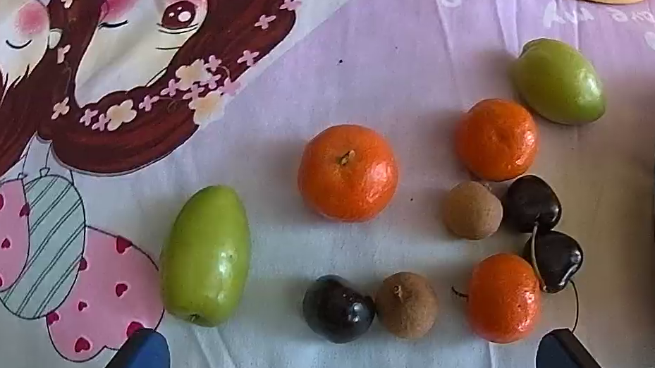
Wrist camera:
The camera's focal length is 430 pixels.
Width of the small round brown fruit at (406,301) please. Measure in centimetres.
2.6
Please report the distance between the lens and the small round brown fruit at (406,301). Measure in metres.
0.163
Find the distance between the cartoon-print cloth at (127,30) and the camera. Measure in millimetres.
205
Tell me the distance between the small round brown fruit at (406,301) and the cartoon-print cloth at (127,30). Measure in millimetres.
205
